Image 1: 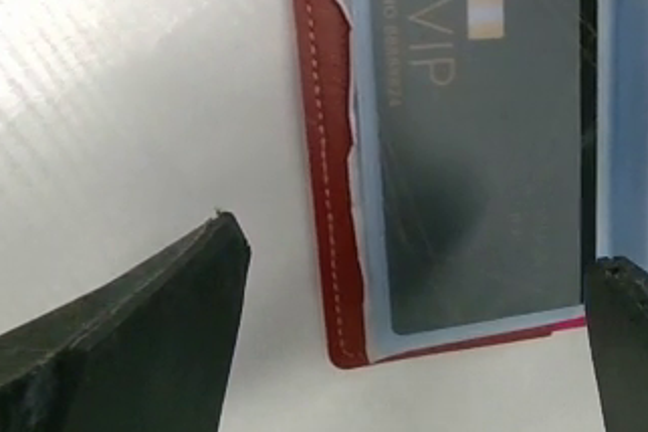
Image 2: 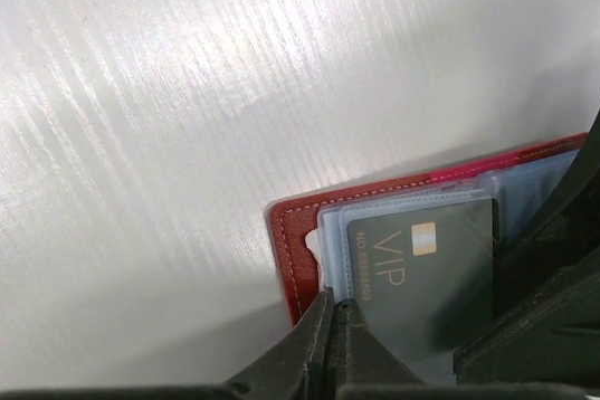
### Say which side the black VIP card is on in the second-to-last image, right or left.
right

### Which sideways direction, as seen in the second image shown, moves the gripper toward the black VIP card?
right

